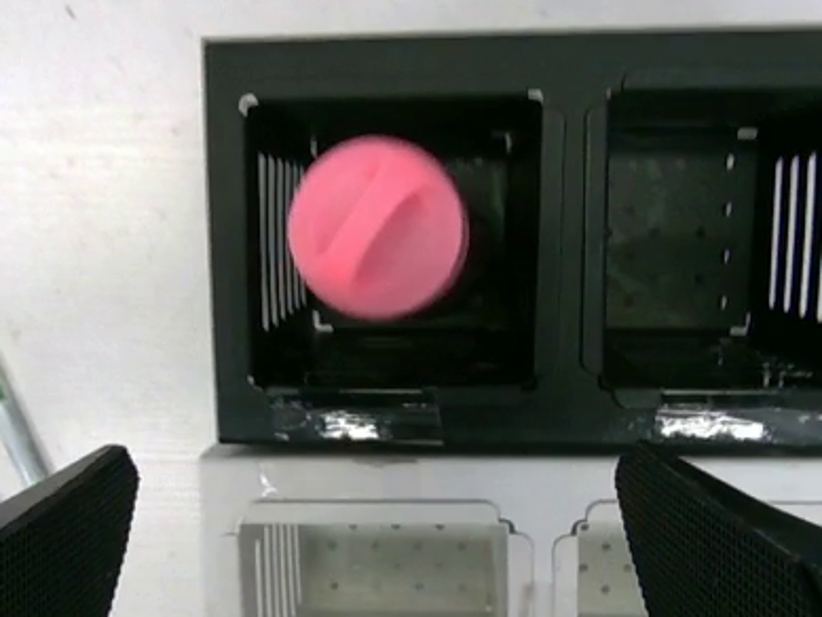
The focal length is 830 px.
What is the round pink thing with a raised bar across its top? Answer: It looks like a round pink knob or lid with a raised grip bar across it.
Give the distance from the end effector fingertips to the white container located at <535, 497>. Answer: 3.4 inches
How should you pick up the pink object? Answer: Lower your open fingers around its raised bar or its sides, close gently, and lift straight up so it clears the walls around it.
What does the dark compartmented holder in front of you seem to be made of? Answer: Black plastic
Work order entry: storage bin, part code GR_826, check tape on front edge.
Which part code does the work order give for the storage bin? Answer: The work order gives the part code GR_826 for the storage bin.
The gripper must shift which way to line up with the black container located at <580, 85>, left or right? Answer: Right
